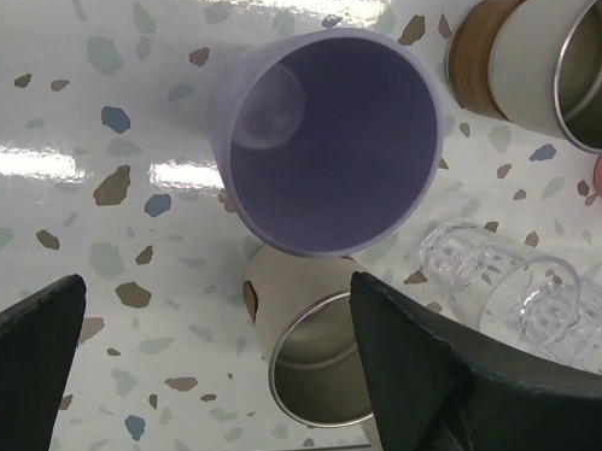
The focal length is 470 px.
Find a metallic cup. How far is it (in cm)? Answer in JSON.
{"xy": [535, 58], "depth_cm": 20.0}
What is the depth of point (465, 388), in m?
0.075
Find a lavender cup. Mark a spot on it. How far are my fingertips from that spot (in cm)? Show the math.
Where the fingertips would meet: at (218, 279), depth ≈ 14.8 cm
Lavender cup: at (323, 119), depth ≈ 23.5 cm
Ahead = object depth - fingertip depth = 23.5 - 14.8 = 8.7 cm
Right of the fingertips ≈ 4.8 cm
Down from the fingertips ≈ -6.5 cm
Distance = √(ahead² + right² + down²) = √(8.7² + 4.8² + (-6.5)²) = 11.9 cm
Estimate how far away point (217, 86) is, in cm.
24.0
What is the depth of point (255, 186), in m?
0.218
